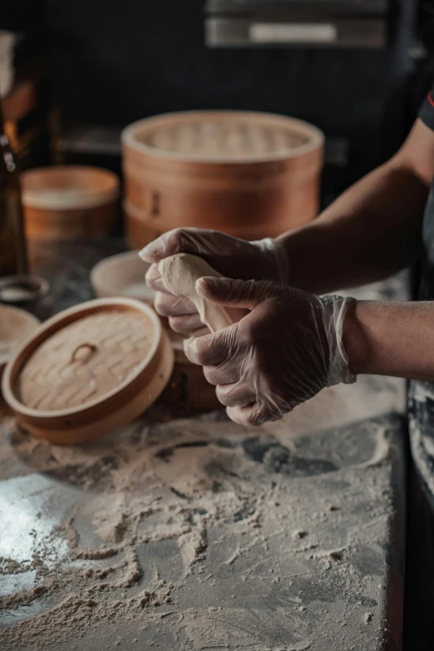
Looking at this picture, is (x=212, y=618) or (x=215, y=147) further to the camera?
(x=215, y=147)

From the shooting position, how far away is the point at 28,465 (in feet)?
4.88

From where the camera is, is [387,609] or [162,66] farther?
[162,66]

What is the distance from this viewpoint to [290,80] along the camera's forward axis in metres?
2.83

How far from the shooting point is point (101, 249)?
8.50ft

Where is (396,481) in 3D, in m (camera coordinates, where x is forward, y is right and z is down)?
(1.45, 0.37, 0.32)

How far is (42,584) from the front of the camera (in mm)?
1166

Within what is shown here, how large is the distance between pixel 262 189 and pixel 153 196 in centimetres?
36

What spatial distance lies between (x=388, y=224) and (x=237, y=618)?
2.94 feet

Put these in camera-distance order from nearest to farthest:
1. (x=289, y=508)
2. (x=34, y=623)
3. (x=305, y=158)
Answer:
(x=34, y=623) < (x=289, y=508) < (x=305, y=158)

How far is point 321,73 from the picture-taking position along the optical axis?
110 inches

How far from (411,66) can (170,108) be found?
3.31ft

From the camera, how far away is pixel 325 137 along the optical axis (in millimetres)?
2900

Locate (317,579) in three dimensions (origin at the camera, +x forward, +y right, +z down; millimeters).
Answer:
(1190, 170, 431)

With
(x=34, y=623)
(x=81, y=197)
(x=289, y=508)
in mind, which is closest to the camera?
(x=34, y=623)

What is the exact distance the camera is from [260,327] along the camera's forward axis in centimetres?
115

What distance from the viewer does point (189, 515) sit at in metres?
1.34

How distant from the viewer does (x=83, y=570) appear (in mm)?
1198

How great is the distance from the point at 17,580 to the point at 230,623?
1.20 ft

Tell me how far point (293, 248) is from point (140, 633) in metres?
0.80

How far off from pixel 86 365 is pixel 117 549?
434mm

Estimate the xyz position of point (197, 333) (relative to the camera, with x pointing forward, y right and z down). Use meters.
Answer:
(1.44, -0.04, 0.02)
